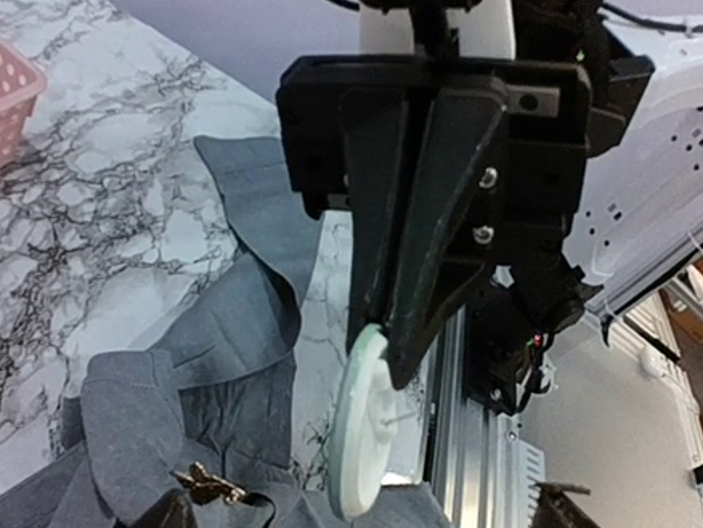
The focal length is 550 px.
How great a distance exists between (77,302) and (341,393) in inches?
11.83

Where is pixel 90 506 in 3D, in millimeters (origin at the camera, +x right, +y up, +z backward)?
(-117, -110, -211)

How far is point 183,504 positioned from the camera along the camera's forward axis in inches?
3.53

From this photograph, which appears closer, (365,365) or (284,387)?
(365,365)

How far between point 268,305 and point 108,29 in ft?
1.266

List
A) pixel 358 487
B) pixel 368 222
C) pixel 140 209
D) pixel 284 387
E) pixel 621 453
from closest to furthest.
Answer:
pixel 358 487 < pixel 368 222 < pixel 284 387 < pixel 140 209 < pixel 621 453

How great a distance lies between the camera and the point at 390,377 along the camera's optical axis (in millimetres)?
118

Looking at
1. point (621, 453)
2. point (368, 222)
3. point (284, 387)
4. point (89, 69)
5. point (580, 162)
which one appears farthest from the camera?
point (621, 453)

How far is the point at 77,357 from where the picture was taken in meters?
0.314

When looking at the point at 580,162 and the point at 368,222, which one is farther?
the point at 580,162

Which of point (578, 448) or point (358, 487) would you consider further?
point (578, 448)

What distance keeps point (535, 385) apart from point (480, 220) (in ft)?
1.572

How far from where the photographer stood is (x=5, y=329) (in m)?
0.294

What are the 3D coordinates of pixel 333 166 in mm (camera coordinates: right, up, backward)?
(-6, 32, -177)

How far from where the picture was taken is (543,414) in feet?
1.865

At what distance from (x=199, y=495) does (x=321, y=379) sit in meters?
0.208

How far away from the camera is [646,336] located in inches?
34.79

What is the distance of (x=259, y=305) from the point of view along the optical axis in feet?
1.330

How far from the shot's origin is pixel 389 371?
0.118 metres

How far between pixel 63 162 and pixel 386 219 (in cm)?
36.8

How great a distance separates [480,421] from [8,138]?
1.562 feet

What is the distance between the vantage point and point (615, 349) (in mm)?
780

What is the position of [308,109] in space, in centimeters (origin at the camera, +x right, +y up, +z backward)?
(-1.3, 4.8, -16.4)
